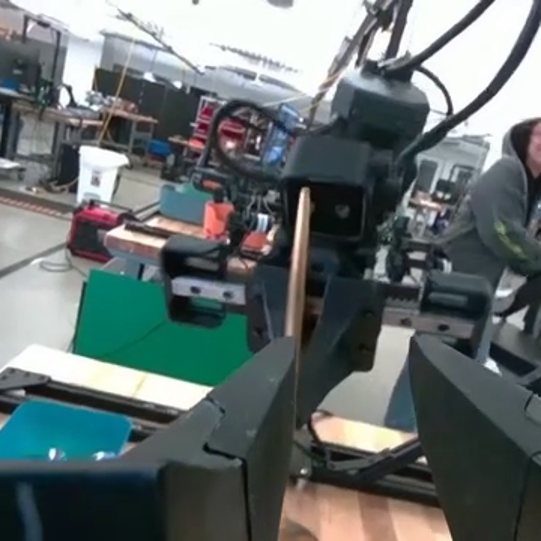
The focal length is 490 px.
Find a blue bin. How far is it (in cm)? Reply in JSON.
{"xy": [47, 426], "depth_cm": 57.0}
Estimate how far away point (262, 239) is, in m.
1.763
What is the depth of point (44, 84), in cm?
494.6
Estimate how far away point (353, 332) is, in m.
0.253
